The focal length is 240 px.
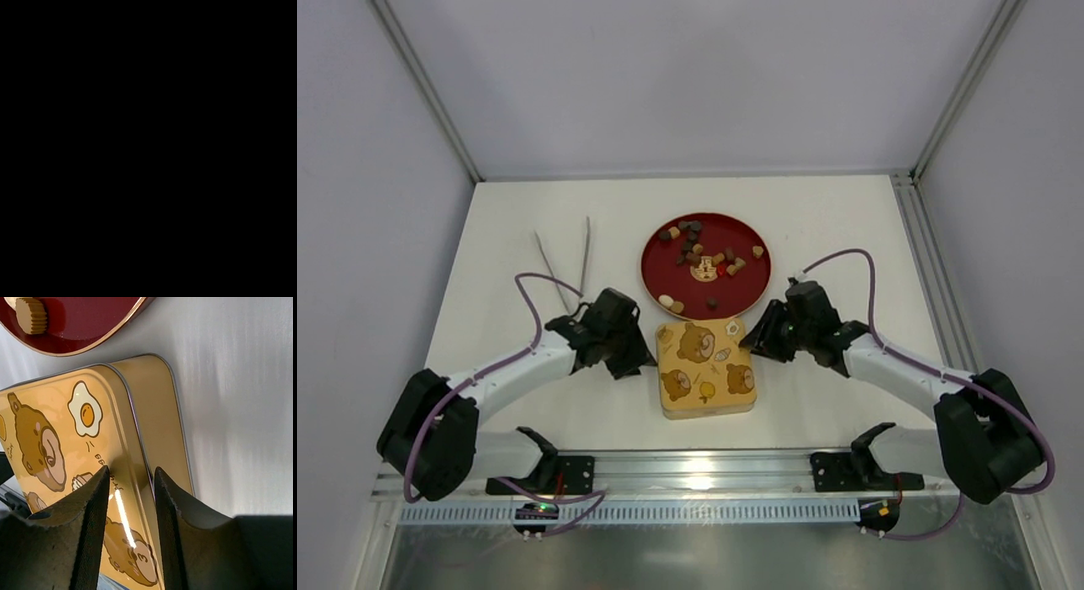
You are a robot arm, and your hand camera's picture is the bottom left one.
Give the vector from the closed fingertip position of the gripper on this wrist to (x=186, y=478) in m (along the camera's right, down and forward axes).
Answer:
(0.040, 0.009, 0.037)

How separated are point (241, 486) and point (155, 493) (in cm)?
6.9

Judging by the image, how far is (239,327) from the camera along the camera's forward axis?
130 mm

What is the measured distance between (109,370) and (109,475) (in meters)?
0.061

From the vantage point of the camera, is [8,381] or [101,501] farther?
[8,381]

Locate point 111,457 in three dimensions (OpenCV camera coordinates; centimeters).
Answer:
(-2.1, 0.9, 14.6)

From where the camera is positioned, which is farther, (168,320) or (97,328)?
(97,328)

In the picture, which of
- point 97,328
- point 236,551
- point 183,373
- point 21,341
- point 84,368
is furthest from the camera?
point 21,341

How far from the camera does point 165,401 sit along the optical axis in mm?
161

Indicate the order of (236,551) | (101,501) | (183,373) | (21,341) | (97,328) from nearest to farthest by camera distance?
1. (236,551)
2. (101,501)
3. (183,373)
4. (97,328)
5. (21,341)

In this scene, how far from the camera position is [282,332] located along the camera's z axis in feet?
0.392

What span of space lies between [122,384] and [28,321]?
14.1 cm

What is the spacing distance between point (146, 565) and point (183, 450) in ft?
0.285

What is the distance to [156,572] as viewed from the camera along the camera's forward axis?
0.549 ft

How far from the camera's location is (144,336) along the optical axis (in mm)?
168

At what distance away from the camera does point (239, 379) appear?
14.0cm

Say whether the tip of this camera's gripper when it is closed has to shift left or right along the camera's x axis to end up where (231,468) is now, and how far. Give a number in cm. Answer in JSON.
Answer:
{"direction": "right", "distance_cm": 6.7}

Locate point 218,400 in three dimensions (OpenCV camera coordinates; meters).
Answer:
(0.045, -0.027, 0.152)

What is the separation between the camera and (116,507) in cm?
16.3

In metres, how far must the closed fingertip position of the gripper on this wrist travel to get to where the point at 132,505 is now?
0.022

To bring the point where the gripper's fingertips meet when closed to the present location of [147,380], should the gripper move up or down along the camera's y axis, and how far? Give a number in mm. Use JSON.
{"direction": "up", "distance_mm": 57}

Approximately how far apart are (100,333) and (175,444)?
0.105 metres

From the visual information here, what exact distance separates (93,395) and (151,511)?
0.081m

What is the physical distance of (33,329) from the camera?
21.1 cm

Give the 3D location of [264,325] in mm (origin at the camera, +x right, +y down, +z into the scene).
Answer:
(60, -60, 123)

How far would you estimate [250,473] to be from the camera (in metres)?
0.158

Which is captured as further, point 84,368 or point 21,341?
point 21,341
